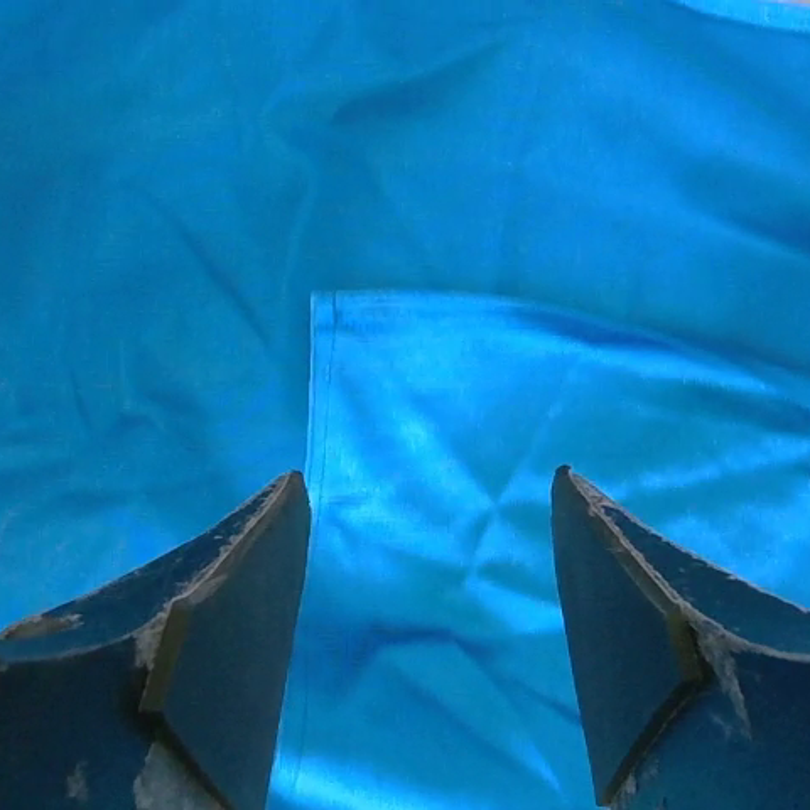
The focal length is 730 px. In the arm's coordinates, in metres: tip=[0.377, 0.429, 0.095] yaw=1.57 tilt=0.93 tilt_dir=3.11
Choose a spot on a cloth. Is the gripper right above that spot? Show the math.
Cloth: pixel (670, 220)
Going straight down, the gripper lands at: (420, 472)
Error right in the picture ≈ 0.079 m
Error up in the picture ≈ 0.080 m
Picture right, in the arm's axes = (cos(yaw), sin(yaw)) = (cos(1.57), sin(1.57)) = (0.001, 1.000)
Picture up, in the arm's axes = (-sin(yaw), cos(yaw)) = (-1.000, 0.001)
Move = error right × picture right + error up × picture up = 0.079 × (0.001, 1.000) + 0.080 × (-1.000, 0.001) = (-0.080, 0.079) m
Goal = tip + move = (0.377, 0.429) + (-0.080, 0.079) = (0.297, 0.508) m
Length of the move = √((-0.080)² + 0.079²) = 0.112 m
Lined up (within 0.02 m)? 0.112 ≥ 0.02, so no
